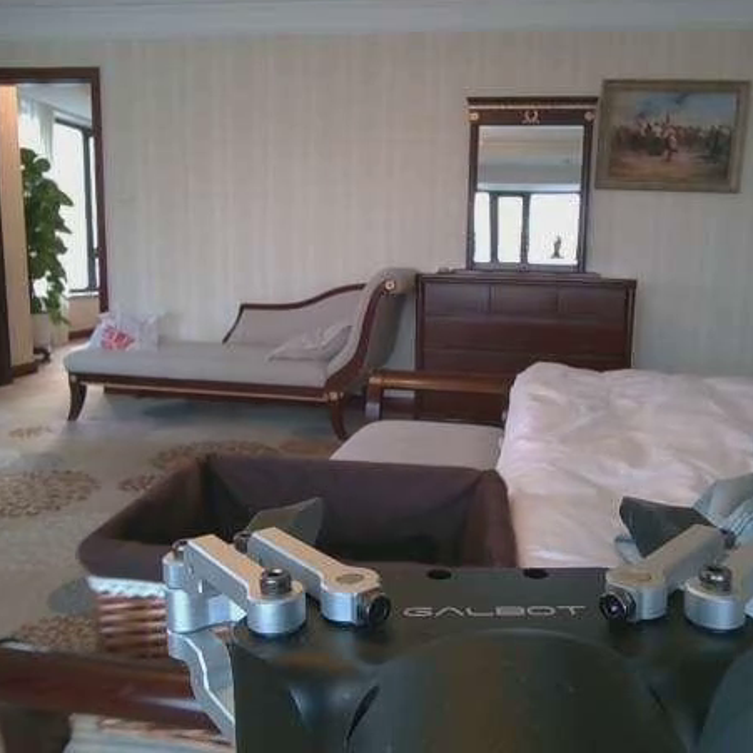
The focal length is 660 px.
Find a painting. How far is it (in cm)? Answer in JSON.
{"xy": [672, 134], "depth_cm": 370.9}
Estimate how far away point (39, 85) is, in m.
4.188
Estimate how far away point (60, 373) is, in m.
4.856
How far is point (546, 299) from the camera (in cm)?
346.3
